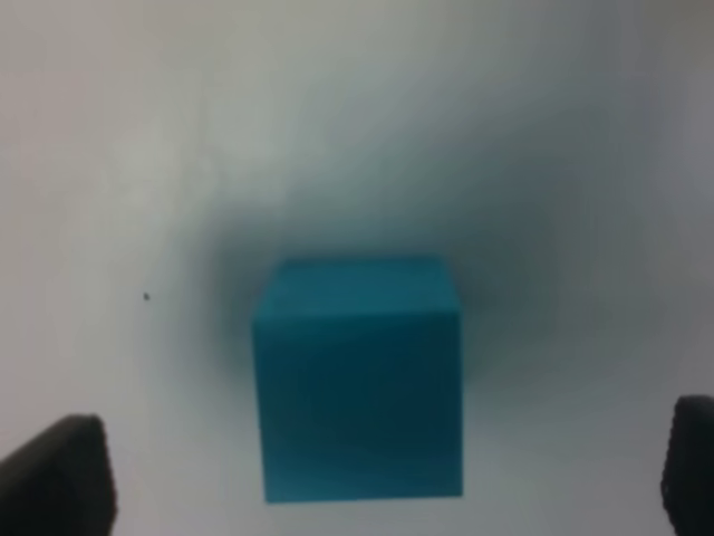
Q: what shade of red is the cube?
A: it's not red, it's blue
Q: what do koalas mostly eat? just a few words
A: eucalyptus leaves
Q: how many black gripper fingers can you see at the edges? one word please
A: two
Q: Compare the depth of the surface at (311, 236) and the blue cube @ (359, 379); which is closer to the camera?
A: The blue cube @ (359, 379).
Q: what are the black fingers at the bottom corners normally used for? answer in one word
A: gripping
